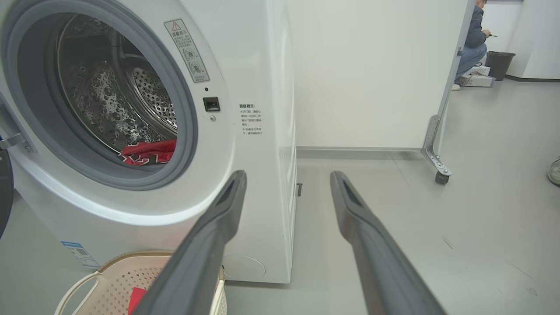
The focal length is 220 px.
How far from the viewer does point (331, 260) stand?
533 millimetres

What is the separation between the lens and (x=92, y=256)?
47.7 cm

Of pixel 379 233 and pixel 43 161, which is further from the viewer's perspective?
pixel 43 161

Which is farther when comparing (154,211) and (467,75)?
(467,75)

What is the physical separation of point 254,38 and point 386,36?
2.087 ft

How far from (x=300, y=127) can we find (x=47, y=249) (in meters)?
0.904

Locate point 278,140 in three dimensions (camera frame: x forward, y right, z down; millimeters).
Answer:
(294, 0, -21)

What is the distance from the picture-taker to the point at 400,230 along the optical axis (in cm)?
60.3

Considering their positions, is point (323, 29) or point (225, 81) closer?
point (225, 81)

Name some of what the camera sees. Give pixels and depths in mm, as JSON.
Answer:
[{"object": "dark bin", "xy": [499, 64], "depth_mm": 2015}, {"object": "person", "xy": [475, 39], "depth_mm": 1609}]

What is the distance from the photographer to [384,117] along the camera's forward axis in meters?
0.817

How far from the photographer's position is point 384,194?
73.7 cm

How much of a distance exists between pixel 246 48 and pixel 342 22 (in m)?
0.582

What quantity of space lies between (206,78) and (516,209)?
3.098 feet

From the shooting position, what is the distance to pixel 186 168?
0.344 m

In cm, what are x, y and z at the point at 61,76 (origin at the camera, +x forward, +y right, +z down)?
(35.8, -37.4, -13.8)

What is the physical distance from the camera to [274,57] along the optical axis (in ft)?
0.807

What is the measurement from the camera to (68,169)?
0.368 meters
